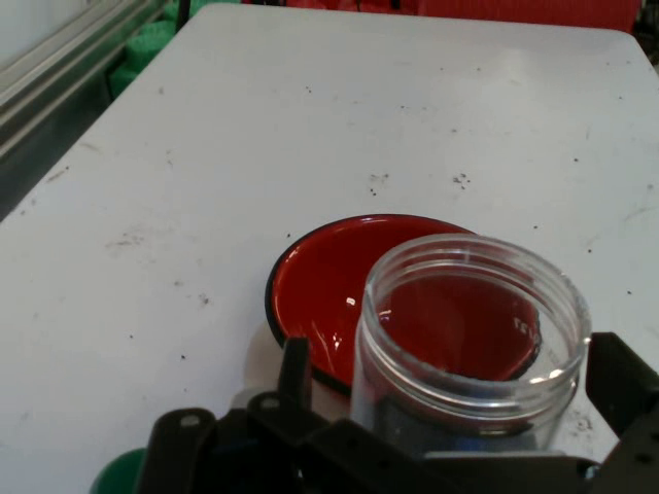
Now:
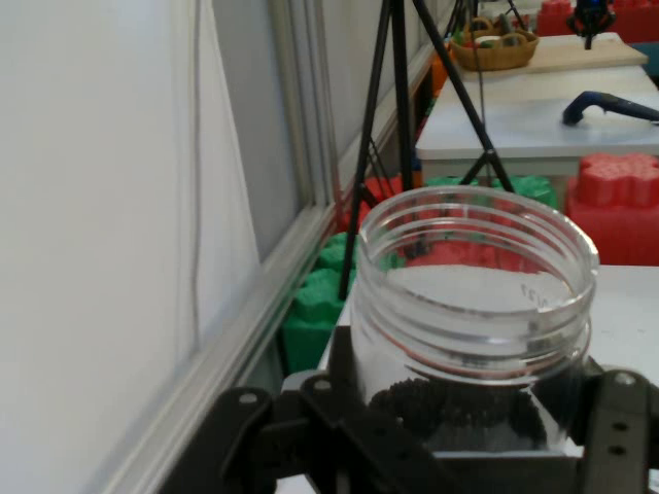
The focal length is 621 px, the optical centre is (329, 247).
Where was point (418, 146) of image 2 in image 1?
out of view
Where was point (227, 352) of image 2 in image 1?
[26, 74]
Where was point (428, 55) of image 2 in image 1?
out of view
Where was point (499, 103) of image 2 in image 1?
out of view
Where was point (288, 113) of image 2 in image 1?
out of view
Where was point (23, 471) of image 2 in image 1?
out of view
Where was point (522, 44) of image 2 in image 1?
out of view
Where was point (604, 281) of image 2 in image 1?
[453, 32]
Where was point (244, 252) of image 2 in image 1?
out of view
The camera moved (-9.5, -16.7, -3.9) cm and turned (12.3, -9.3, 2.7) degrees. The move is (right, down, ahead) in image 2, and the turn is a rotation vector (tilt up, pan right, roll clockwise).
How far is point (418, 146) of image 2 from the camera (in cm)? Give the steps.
Same point in image 1: out of view, so can't triangulate
Depth by eye ≈ 151.0 cm
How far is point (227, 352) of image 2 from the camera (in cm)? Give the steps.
Same point in image 1: (26, 74)
Lens distortion: small
Without the rotation = (26, 74) rotated by (-12.3, 9.3, -2.7) degrees = (146, 229)
Parallax in y = 229 - 352 = -123 px
Pixels from centre = 229 - 247 = -18 px
Depth = (focal length × move down - pixels from centre × move ahead) / parallax = (621 × (-16.7) - (-18) × (-3.9)) / (-123) = (-10370.7 - 70.2) / (-123) = -10440.9 / (-123) = 84.9 cm
